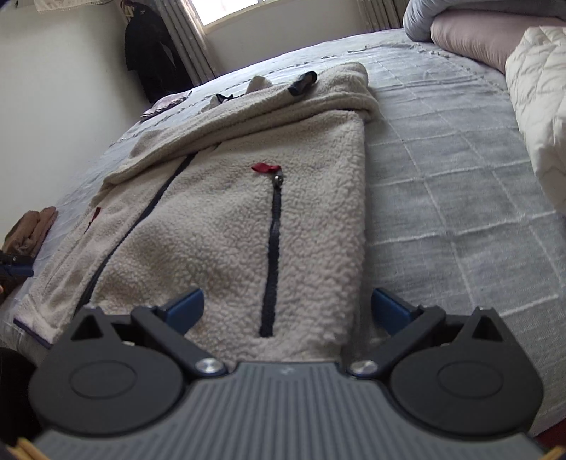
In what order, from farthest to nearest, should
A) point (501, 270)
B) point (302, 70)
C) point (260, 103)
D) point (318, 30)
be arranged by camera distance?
1. point (318, 30)
2. point (302, 70)
3. point (260, 103)
4. point (501, 270)

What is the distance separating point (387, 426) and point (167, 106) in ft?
4.997

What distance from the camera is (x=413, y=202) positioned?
0.195 meters

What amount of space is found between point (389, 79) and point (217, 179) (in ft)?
1.301

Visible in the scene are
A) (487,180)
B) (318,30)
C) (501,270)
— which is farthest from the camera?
(318,30)

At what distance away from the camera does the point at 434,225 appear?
0.172m

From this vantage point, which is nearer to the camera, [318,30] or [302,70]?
[302,70]

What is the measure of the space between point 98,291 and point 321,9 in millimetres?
2703

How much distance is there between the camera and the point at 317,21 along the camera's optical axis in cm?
190.8

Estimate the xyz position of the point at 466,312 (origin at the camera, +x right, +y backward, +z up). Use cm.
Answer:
(10.5, -12.1, -5.0)

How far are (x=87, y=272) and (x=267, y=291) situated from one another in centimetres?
24.6

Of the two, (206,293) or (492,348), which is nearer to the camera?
(492,348)

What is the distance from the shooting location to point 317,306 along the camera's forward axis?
0.443 feet

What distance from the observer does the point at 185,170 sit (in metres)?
0.365

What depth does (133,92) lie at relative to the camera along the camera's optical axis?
1966 millimetres

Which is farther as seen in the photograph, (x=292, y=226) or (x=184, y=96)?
(x=184, y=96)

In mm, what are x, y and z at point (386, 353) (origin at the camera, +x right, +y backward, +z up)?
(27, -62, -34)

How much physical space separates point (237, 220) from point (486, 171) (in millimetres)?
235

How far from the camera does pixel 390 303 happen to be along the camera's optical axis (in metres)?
0.106

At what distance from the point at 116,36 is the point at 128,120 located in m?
0.981

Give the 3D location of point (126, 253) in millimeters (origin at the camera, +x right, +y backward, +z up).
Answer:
(-164, -234, -27)

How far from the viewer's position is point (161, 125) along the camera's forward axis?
2.984 feet

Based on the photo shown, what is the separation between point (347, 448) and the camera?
0.108 feet
